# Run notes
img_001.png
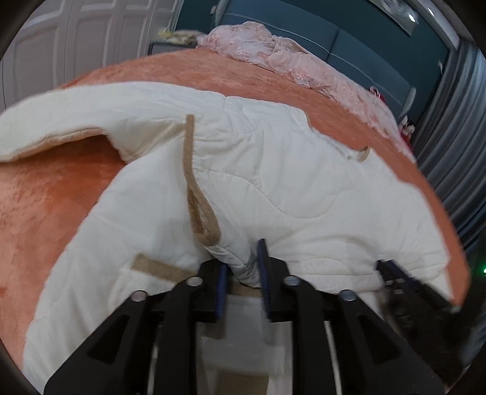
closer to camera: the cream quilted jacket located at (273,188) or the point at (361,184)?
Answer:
The cream quilted jacket located at (273,188) sits closer.
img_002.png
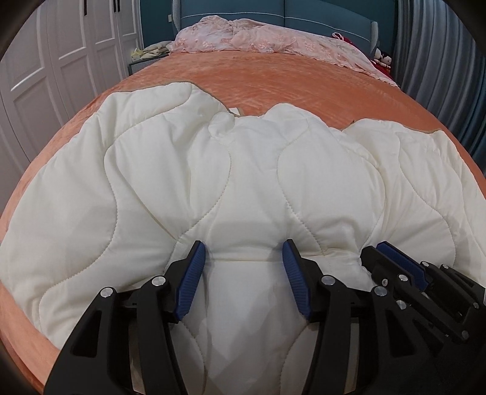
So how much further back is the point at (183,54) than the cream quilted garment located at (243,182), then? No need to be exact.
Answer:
by 78 cm
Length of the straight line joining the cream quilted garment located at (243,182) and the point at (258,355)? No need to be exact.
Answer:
My estimate is 10 cm.
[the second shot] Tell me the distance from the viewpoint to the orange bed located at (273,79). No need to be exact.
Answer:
It's roughly 44 cm from the lens.
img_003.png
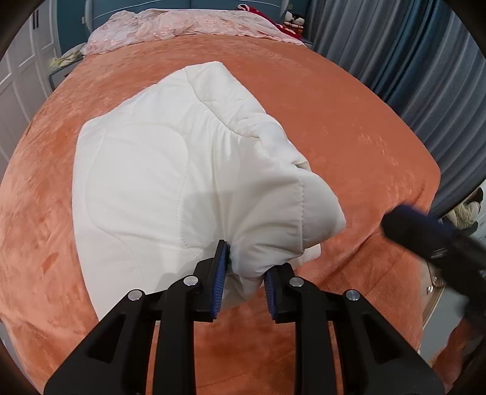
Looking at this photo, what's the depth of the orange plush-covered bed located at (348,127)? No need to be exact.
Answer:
Maybe 44 cm.
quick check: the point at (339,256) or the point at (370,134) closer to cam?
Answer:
Pretty sure it's the point at (339,256).
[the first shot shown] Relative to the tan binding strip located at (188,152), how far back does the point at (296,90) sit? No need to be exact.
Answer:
The point at (296,90) is farther by 55 cm.
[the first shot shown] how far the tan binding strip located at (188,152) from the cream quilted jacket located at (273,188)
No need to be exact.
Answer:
approx 7 cm
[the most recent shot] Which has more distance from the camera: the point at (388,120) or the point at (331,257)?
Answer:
The point at (388,120) lies farther out.
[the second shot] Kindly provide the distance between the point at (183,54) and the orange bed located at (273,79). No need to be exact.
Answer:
Around 88 cm, point to point.
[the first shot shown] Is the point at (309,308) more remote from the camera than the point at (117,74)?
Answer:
No
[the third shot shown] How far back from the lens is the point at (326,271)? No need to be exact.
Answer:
Looks like 23 cm.
